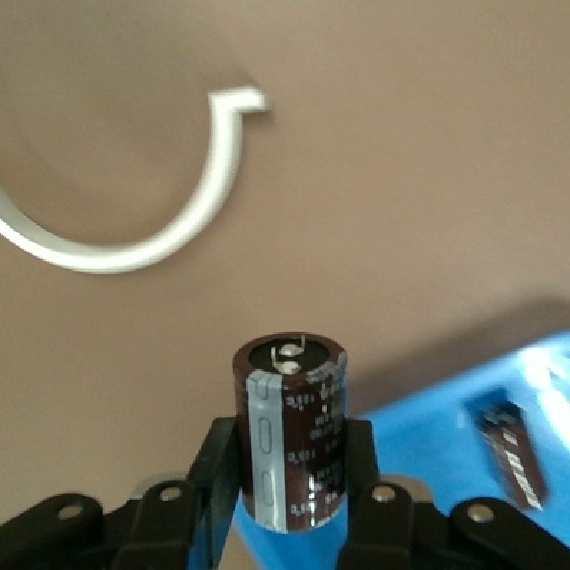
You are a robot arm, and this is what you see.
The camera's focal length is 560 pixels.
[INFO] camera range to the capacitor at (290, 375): 13.4 centimetres
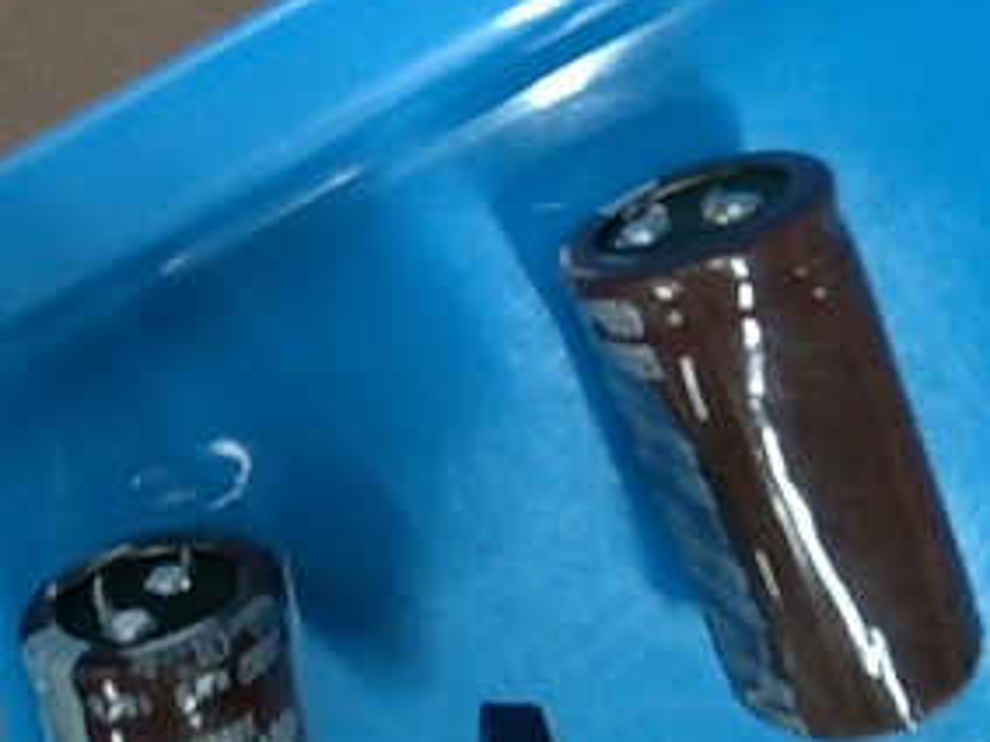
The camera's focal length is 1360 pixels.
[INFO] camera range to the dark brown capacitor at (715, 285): 13.4 centimetres
